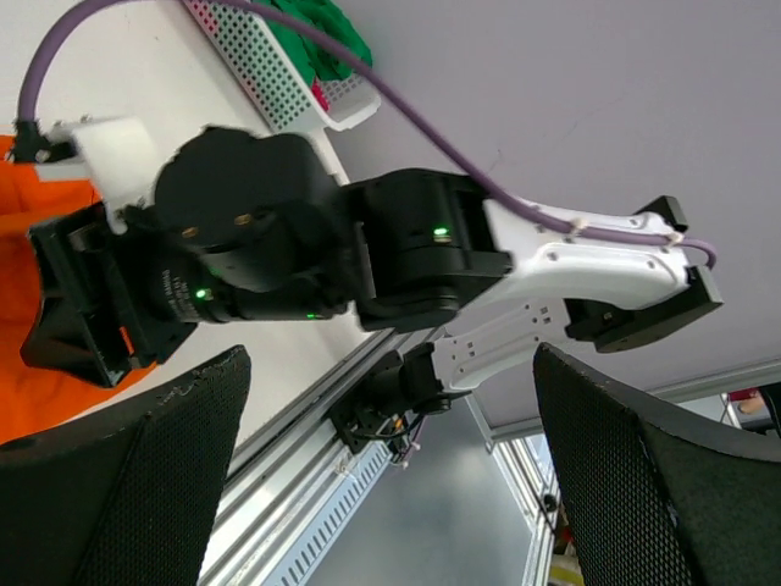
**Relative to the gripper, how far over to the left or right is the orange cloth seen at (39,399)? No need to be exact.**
left 0.26 meters

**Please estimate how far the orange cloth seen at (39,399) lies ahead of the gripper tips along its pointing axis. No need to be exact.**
0.08 meters

